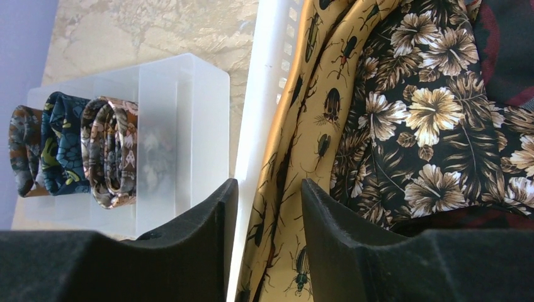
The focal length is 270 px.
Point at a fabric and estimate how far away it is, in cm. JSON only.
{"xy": [65, 182], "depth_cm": 29.4}
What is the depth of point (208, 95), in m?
0.261
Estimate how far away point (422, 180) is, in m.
0.135
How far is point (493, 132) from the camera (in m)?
0.125
